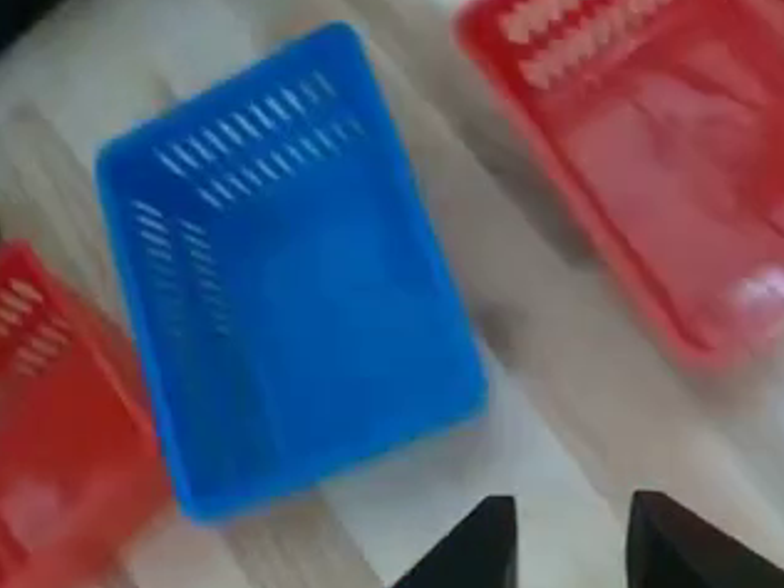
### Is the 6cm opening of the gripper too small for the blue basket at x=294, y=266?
Yes

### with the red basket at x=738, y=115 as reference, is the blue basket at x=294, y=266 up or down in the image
down

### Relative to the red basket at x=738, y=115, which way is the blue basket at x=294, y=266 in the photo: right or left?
left

